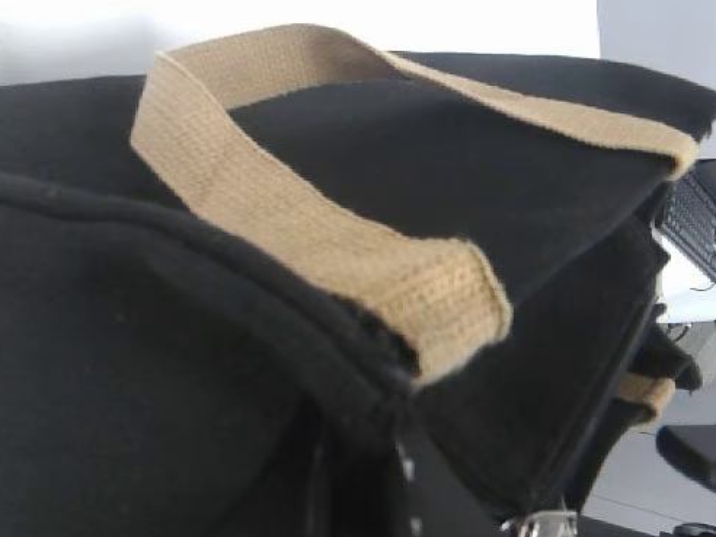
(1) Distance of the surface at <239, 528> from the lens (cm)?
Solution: 7.8 cm
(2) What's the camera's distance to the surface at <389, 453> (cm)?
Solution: 8.6 cm
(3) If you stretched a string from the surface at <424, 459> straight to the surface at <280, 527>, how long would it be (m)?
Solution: 0.018 m
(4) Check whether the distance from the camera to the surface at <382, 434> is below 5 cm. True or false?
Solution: false
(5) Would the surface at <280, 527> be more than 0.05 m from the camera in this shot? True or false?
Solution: true
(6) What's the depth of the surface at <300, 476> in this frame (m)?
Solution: 0.088 m
